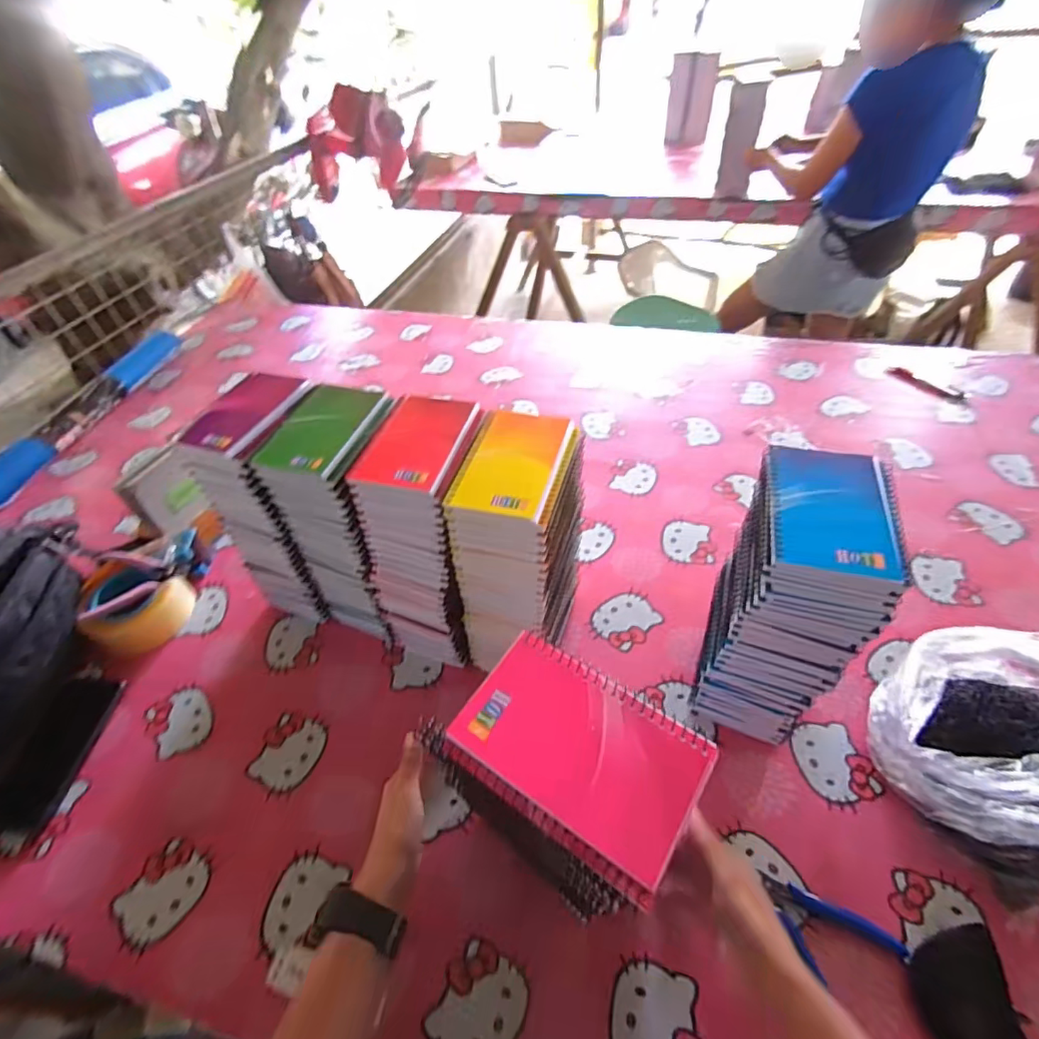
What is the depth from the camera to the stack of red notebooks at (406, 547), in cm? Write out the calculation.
Opposite edges: (420, 396), (404, 651)
Physical size across the view ≈ 28.8 cm
Size in pixels = √((420 − 404)² + (651 − 396)²) = 256 px
Focal length ≈ 520 px
Distance from the camera = focal length × physical size / size in pixels = 520 × 28.8 / 256 = 58.5 cm
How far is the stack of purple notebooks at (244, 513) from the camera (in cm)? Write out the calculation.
Opposite edges: (266, 375), (282, 612)
Physical size across the view ≈ 28.6 cm
Size in pixels = √((282 − 266)² + (612 − 375)²) = 238 px
Distance from the camera = focal length × physical size / size in pixels = 520 × 28.6 / 238 = 62.5 cm
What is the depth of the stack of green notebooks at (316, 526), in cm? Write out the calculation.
Opposite edges: (342, 388), (341, 623)
Physical size across the view ≈ 27.8 cm
Size in pixels = √((342 − 341)² + (623 − 388)²) = 235 px
Distance from the camera = focal length × physical size / size in pixels = 520 × 27.8 / 235 = 61.5 cm
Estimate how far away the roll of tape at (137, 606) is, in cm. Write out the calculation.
Opposite edges: (78, 612), (193, 611)
Physical size across the view ≈ 15.1 cm
Size in pixels = √((193 − 78)² + (612 − 611)²) = 115 px
Distance from the camera = focal length × physical size / size in pixels = 520 × 15.1 / 115 = 68.3 cm
